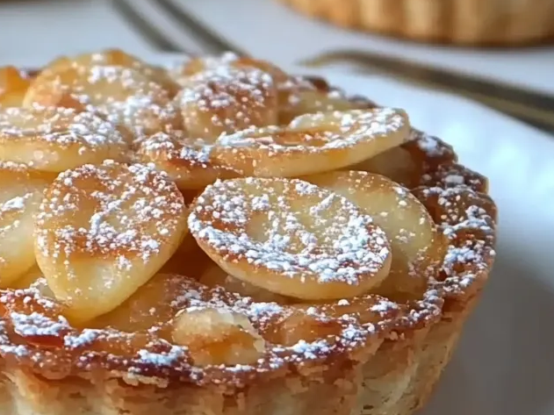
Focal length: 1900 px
The span of the sugar-dusted apple slice near (x=290, y=238) along its longest direction is 3.3 cm.
The real-world distance between the golden baked tartlet near (x=154, y=271) and the caramelized apple slice near (x=312, y=142) is approximately 4.2 cm.
In real life, the caramelized apple slice near (x=312, y=142) is about 3.4 cm long.
